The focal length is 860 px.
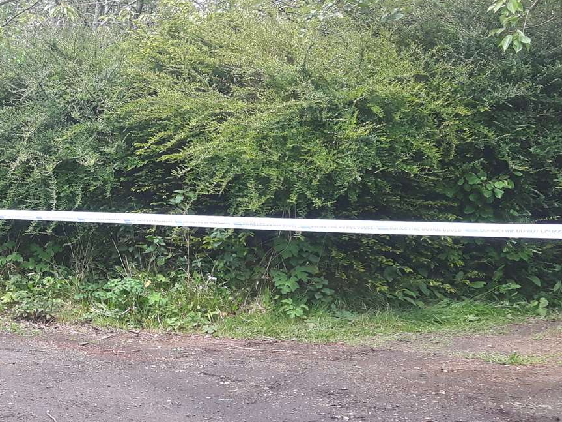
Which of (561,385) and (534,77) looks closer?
(561,385)

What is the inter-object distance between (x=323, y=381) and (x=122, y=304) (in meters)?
2.73

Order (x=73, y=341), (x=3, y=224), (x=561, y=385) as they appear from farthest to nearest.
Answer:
(x=3, y=224) > (x=73, y=341) > (x=561, y=385)

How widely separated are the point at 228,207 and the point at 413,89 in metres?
1.97

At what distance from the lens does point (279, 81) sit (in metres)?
7.83

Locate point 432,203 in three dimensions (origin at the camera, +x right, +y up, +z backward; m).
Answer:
(1.37, 0.07, -8.19)

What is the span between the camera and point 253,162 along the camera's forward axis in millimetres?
7668

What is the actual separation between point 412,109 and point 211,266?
2.36 meters

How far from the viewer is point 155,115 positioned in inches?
316

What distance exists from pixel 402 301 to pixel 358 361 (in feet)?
6.10

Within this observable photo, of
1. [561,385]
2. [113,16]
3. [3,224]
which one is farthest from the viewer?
[113,16]

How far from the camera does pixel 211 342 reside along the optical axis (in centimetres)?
721

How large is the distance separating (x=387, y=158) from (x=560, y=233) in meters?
2.45

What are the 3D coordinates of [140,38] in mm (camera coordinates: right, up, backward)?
(-1489, 1847, -9016)

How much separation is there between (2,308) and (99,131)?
1.99 metres

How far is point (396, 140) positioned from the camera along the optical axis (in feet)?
25.6

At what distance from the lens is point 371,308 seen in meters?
8.22

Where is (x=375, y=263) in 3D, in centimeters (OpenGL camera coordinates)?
(86, -49, -824)

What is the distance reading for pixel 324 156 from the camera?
24.5ft

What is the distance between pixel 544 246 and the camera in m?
8.81

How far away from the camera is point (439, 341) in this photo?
734 cm

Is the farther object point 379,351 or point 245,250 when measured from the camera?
point 245,250

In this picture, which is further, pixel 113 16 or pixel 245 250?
pixel 113 16
